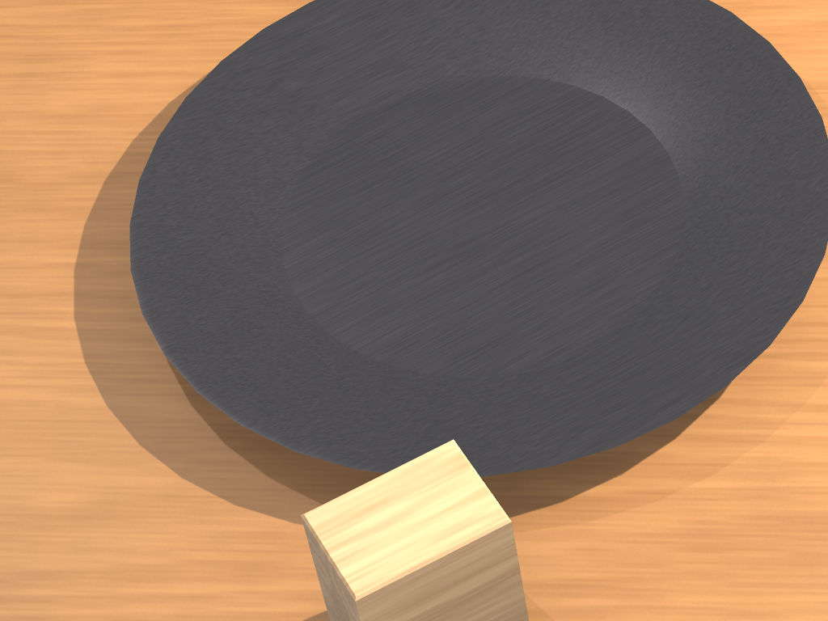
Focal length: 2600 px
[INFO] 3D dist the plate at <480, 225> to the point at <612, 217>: 4.9 cm.
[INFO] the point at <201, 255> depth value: 96.9 cm.
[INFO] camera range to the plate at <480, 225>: 97.2 cm.
